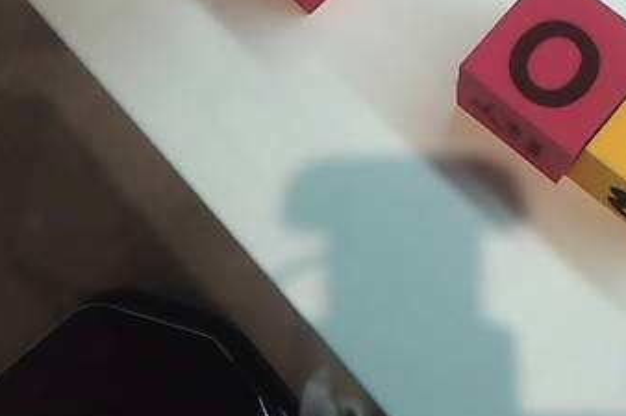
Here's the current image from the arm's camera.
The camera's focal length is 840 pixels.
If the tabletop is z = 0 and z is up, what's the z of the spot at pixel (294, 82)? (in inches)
0.0 in
